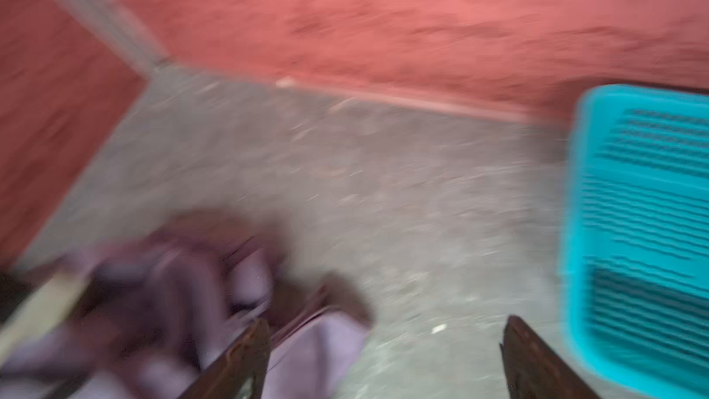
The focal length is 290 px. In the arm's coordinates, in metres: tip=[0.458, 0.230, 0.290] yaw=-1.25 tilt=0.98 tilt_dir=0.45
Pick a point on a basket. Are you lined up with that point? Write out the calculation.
Basket: at (693, 209)
Where the gripper would land if lowered vertically: (426, 340)
Error right in the image ≈ 0.319 m
Error up in the image ≈ 0.123 m
Image right, in the arm's axes = (cos(yaw), sin(yaw)) = (cos(-1.25), sin(-1.25)) = (0.315, -0.949)
Image up, in the arm's axes = (-sin(yaw), cos(yaw)) = (0.949, 0.315)
Move = error right × image right + error up × image up = 0.319 × (0.315, -0.949) + 0.123 × (0.949, 0.315) = (0.217, -0.264) m
Goal = tip + move = (0.458, 0.230) + (0.217, -0.264) = (0.675, -0.034) m
Distance to move = √(0.217² + (-0.264)²) = 0.342 m
Lined up (within 0.02 m)? 0.342 ≥ 0.02, so no
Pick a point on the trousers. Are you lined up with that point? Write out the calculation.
Trousers: at (150, 323)
Where the gripper would land if lowered vertically: (426, 340)
Error right in the image ≈ -0.301 m
Error up in the image ≈ 0.017 m
Image right, in the arm's axes = (cos(yaw), sin(yaw)) = (cos(-1.25), sin(-1.25)) = (0.315, -0.949)
Image up, in the arm's axes = (-sin(yaw), cos(yaw)) = (0.949, 0.315)
Move = error right × image right + error up × image up = -0.301 × (0.315, -0.949) + 0.017 × (0.949, 0.315) = (-0.079, 0.291) m
Goal = tip + move = (0.458, 0.230) + (-0.079, 0.291) = (0.379, 0.521) m
Distance to move = √((-0.079)² + 0.291²) = 0.302 m
Lined up (within 0.02 m)? 0.302 ≥ 0.02, so no
